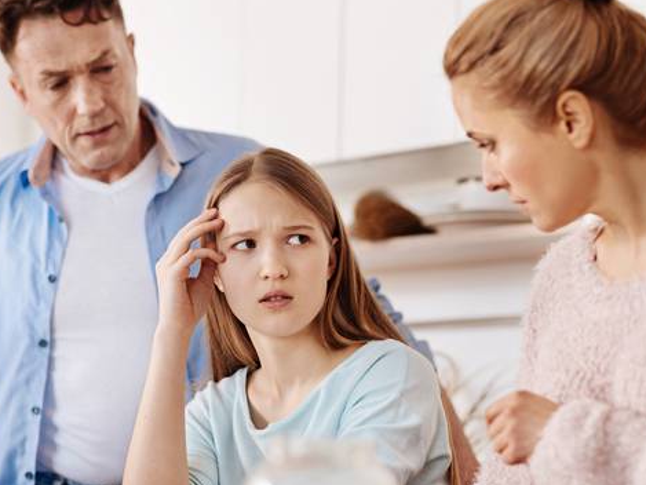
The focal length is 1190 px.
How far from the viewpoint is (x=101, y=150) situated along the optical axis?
2299mm

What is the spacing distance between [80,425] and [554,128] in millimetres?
1326

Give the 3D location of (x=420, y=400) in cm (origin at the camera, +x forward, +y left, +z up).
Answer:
(156, -13, -21)

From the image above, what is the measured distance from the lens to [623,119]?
1208 millimetres

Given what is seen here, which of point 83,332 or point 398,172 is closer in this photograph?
point 83,332

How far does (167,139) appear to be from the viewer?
2407mm

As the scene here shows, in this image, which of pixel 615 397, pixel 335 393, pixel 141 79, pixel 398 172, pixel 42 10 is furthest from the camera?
pixel 141 79

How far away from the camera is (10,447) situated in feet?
7.62

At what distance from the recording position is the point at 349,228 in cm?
323

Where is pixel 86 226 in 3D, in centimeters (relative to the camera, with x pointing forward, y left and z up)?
(236, 47, 3)

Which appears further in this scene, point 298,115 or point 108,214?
point 298,115

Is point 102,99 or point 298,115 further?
point 298,115

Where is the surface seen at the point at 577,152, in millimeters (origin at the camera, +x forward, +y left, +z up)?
(1207, -258, 91)

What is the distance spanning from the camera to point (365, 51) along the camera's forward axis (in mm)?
3287

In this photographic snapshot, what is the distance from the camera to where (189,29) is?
12.4 feet

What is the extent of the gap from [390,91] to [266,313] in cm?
169

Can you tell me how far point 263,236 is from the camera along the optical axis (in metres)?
1.65

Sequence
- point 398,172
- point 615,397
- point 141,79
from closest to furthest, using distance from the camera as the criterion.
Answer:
point 615,397, point 398,172, point 141,79

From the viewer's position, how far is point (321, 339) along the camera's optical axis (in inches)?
67.2

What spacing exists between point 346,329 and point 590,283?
0.51 m

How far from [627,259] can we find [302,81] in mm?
2259

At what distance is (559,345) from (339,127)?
2.08 metres

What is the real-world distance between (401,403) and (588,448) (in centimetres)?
46
